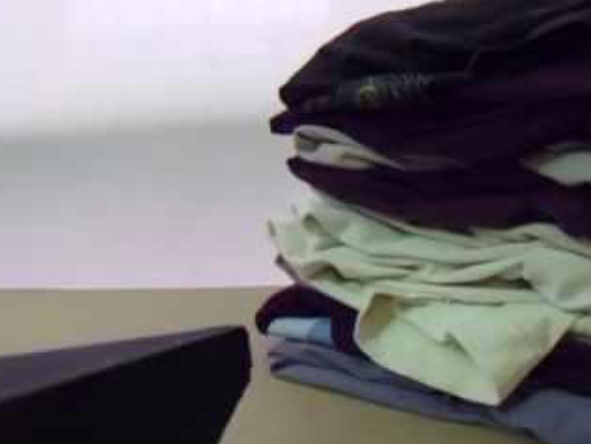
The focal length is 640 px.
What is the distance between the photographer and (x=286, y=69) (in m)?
0.599

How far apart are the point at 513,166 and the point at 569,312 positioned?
8.0 centimetres

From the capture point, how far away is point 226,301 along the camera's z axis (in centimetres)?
55.8

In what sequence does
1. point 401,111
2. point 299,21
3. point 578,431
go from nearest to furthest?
point 578,431
point 401,111
point 299,21

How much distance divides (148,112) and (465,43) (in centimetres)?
39.3

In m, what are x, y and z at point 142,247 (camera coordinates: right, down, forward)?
(-0.161, 0.027, 0.657)

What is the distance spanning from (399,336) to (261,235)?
294 mm

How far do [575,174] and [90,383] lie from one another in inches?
10.30

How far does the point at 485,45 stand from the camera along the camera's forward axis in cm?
30.0

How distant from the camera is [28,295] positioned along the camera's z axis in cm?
60.6

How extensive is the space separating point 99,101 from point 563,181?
1.608 feet

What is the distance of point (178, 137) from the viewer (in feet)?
2.061

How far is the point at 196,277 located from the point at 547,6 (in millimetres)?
462

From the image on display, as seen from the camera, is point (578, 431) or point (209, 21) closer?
point (578, 431)

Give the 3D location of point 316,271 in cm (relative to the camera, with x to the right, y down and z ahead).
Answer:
(1.3, 3.2, 42.0)

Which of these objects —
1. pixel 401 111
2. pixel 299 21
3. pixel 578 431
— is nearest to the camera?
pixel 578 431

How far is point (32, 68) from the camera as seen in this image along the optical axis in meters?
0.633

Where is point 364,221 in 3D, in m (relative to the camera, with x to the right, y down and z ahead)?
(0.042, -0.001, 0.386)

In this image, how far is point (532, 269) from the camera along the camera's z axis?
308mm

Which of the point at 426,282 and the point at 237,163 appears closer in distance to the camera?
the point at 426,282

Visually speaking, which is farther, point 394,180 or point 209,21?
point 209,21

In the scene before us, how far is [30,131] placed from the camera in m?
0.649

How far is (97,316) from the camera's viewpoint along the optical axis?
0.547 meters
